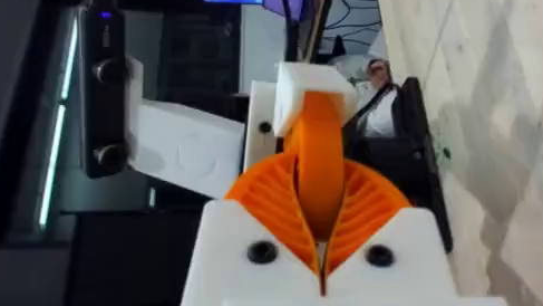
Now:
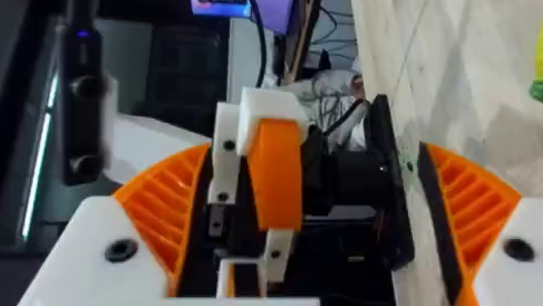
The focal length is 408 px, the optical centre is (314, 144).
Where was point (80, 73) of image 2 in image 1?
[104, 56]
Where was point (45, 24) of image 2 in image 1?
[58, 14]
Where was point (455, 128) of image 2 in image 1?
[502, 111]
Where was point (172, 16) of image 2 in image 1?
[183, 5]
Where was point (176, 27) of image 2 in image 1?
[187, 16]
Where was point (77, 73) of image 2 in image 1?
[101, 56]
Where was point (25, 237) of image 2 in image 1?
[42, 226]
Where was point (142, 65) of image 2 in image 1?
[153, 55]
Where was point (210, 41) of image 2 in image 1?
[221, 30]
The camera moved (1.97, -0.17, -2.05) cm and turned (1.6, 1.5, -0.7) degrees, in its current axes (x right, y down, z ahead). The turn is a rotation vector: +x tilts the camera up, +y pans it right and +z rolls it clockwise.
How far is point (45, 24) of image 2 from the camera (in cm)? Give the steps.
Same point in image 1: (58, 14)
Lens distortion: small
With the camera's turn undone = (58, 14) rotated by (-1.6, -1.5, 0.7) degrees = (47, 21)
Disparity in y = 21 − 24 = -3 px, too small to triangulate
Depth ≈ 266.1 cm
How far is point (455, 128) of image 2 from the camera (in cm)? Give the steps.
Same point in image 1: (502, 111)
Lens distortion: small
With the camera's turn undone = (502, 111) rotated by (-1.6, -1.5, 0.7) degrees = (489, 125)
Disparity in x = 489 − 455 = 34 px
Pixels from centre = 489 − 314 = 175 px
Depth = (focal length × move right − pixels from centre × move ahead) ÷ disparity = (408 × 1.97 − 175 × (-2.05)) ÷ 34 = (803.76 − (-358.75)) ÷ 34 = 1162.51 ÷ 34 = 34.2 cm
